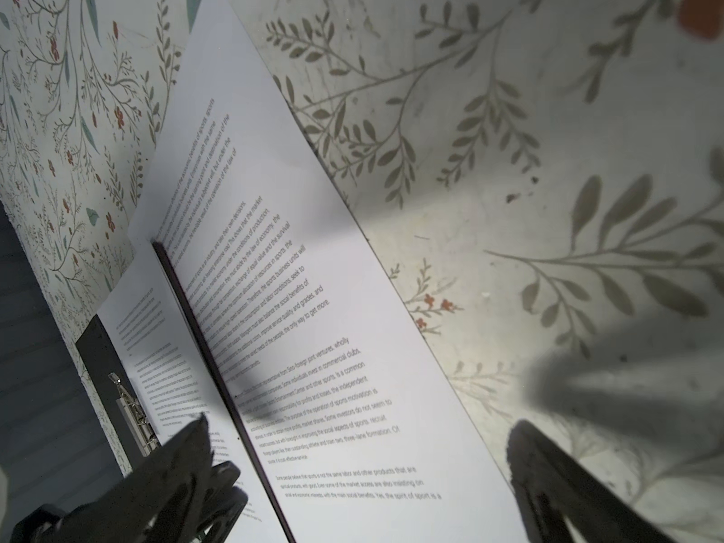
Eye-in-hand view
Operator: Which lies at the greater depth: the spot at 91,272 or the spot at 255,431?
Robot: the spot at 91,272
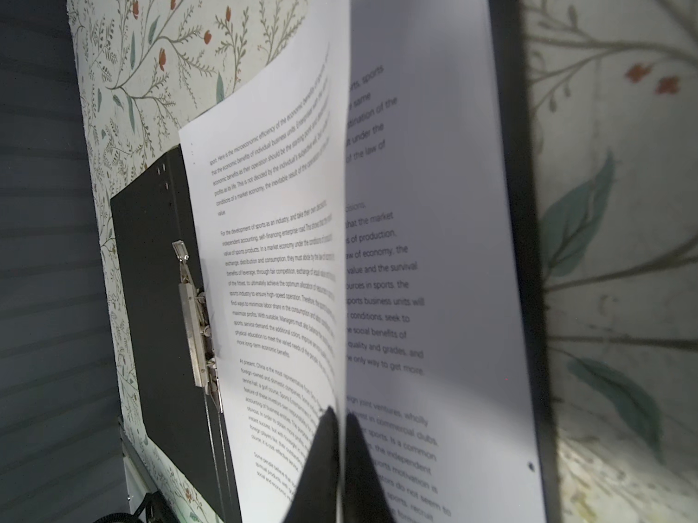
Operator: Which lies at the greater depth: the spot at 693,431 or the spot at 139,438?
Robot: the spot at 139,438
